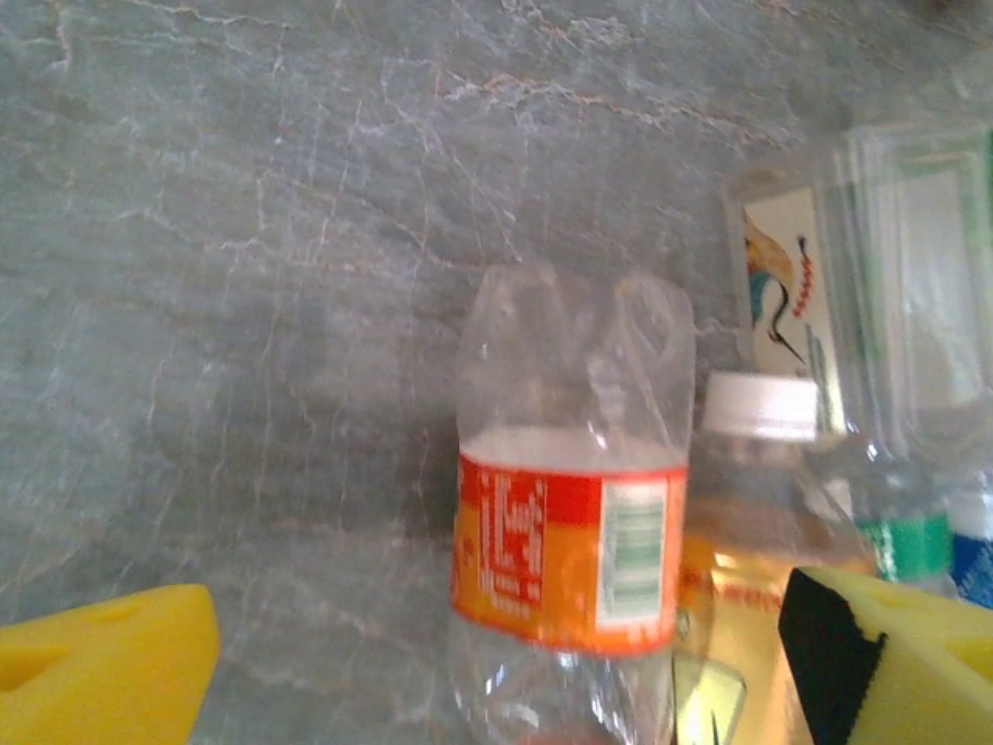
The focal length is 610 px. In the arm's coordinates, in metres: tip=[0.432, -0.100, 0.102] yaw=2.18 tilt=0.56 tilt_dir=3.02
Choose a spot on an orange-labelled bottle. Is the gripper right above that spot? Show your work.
Orange-labelled bottle: pixel (571, 528)
Where the gripper would land: (382, 484)
Error right in the image: about 0.030 m
Error up in the image: about 0.000 m
Image right, in the arm's axes = (cos(yaw), sin(yaw)) = (cos(2.18), sin(2.18)) = (-0.572, 0.820)
Image up, in the arm's axes = (-sin(yaw), cos(yaw)) = (-0.820, -0.572)
Move = error right * image right + error up * image up = 0.030 * (-0.572, 0.820) + 0.000 * (-0.820, -0.572) = (-0.017, 0.025) m
New position = tip + move = (0.432, -0.100) + (-0.017, 0.025) = (0.415, -0.075) m
Length of the move = sqrt((-0.017)^2 + 0.025^2) = 0.030 m
Lined up (within 0.02 m)? 0.030 >= 0.02, so no
